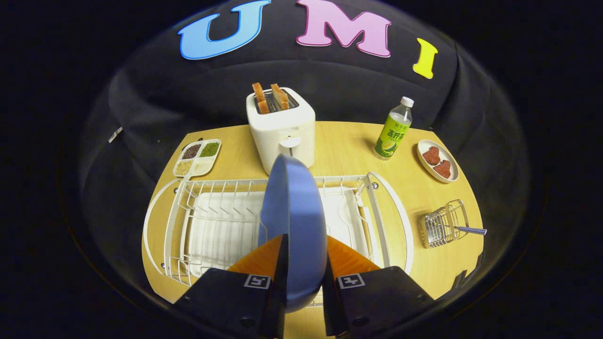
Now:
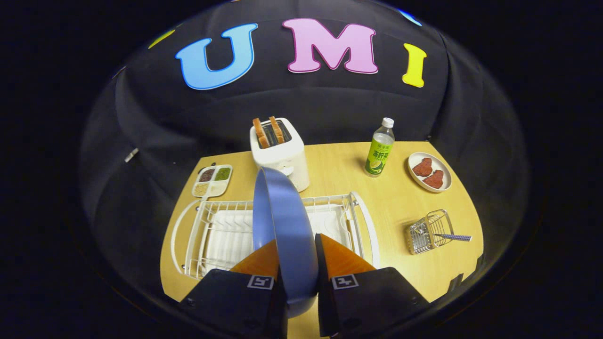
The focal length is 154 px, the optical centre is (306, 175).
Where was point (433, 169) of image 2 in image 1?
[441, 159]
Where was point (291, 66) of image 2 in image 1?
[300, 38]
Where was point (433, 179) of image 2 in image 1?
[441, 168]
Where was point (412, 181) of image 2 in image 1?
[422, 168]
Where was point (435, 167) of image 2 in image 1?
[442, 157]
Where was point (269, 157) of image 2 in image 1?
[270, 124]
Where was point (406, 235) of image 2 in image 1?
[419, 226]
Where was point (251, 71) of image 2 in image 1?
[256, 40]
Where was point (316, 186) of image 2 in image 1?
[321, 165]
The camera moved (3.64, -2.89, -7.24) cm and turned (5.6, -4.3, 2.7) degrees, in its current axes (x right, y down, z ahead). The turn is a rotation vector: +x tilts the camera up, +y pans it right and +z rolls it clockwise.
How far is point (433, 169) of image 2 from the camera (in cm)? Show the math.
In image 1: (441, 159)
Lens distortion: too large to triangulate
Estimated depth ≈ 45.3 cm
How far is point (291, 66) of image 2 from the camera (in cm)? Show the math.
In image 1: (300, 38)
Lens distortion: too large to triangulate
Estimated depth ≈ 40.1 cm
